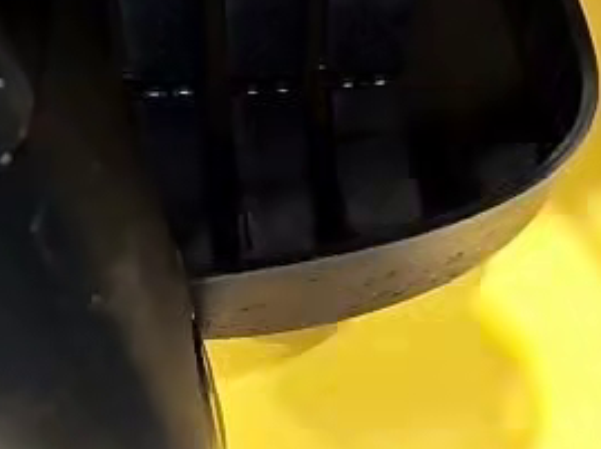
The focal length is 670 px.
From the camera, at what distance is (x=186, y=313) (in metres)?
0.078

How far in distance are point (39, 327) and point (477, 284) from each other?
158 mm

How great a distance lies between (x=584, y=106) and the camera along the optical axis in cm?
12.0

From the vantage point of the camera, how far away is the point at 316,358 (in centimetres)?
18.4

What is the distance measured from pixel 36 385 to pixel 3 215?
0.061ft

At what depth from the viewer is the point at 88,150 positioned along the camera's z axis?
0.189 ft

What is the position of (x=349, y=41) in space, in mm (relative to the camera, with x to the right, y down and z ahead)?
(9, -35, 127)

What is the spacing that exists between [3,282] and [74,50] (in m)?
0.023

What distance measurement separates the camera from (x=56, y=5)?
0.059 metres

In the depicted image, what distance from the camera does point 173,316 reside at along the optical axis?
73mm

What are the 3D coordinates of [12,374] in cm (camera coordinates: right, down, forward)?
(-2.6, 1.4, 5.8)

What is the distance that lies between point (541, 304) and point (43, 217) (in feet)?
0.543

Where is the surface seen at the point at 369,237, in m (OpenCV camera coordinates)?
(0.010, 0.002, 0.107)

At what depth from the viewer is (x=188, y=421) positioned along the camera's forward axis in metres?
0.080

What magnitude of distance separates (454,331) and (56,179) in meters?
0.152

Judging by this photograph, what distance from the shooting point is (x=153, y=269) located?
0.068 metres

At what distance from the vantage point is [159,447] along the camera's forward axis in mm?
76
